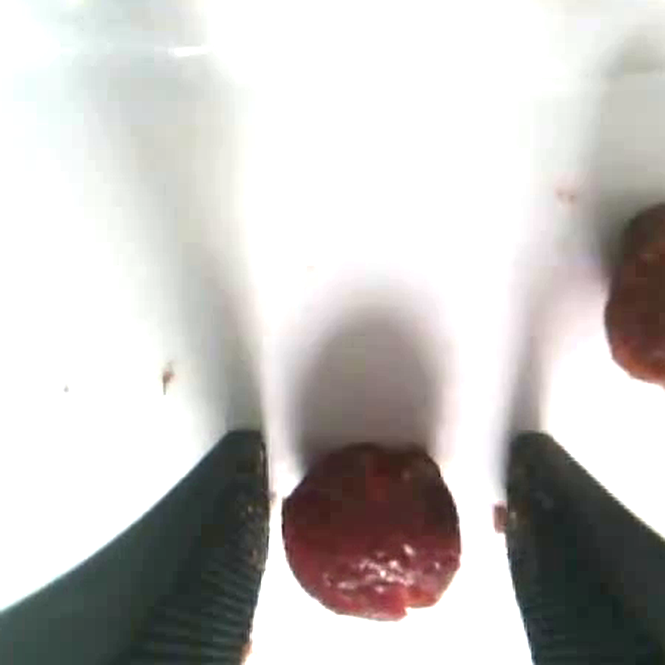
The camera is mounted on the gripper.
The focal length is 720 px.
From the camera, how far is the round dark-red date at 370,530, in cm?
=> around 10.2 cm
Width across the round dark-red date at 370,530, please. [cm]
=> around 2.6 cm
